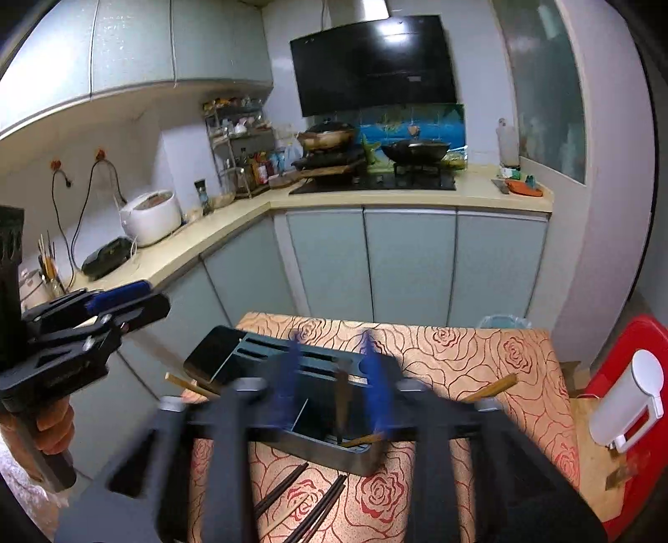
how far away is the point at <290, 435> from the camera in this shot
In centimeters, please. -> 21.3 cm
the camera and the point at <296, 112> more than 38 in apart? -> yes
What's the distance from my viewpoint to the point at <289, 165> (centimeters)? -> 150.2 cm
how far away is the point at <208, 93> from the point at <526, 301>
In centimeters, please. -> 187.2 cm
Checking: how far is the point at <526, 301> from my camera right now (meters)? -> 0.886 m
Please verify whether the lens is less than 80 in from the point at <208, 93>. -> yes
